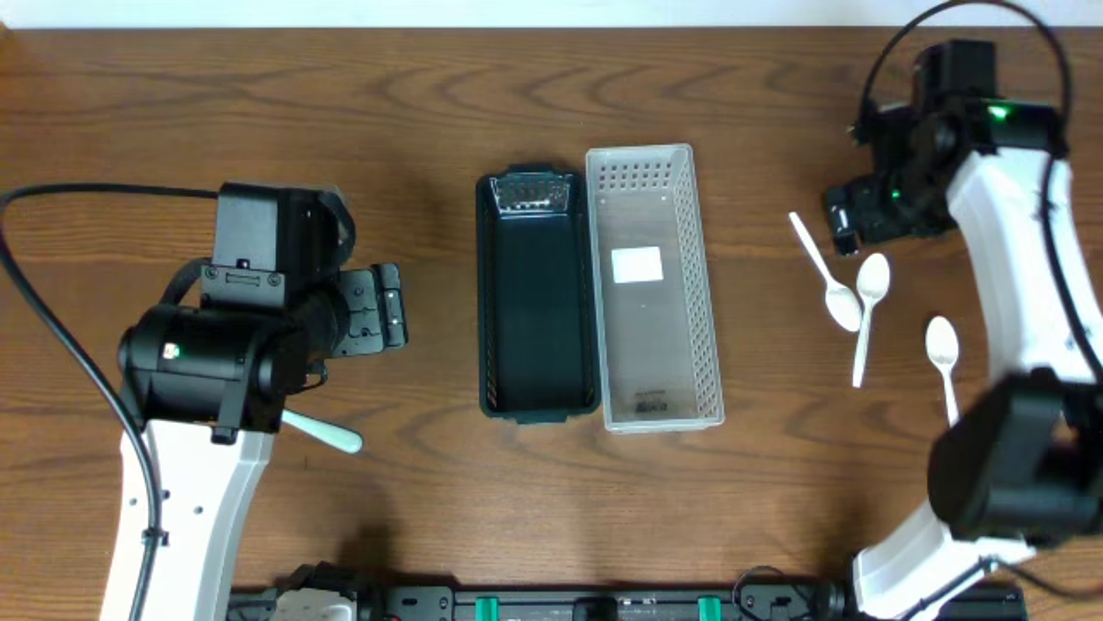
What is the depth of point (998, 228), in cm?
51.1
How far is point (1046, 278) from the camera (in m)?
0.480
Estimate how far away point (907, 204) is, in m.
0.687
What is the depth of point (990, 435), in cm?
45.5
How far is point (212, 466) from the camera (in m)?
0.399
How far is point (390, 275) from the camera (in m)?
0.611
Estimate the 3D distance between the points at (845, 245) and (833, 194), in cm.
5.1
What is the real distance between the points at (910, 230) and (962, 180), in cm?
18.7
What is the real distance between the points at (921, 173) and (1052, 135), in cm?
9.0
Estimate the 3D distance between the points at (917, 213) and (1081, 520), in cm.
30.0
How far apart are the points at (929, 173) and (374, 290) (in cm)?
42.9
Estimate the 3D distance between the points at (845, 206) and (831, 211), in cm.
1.4
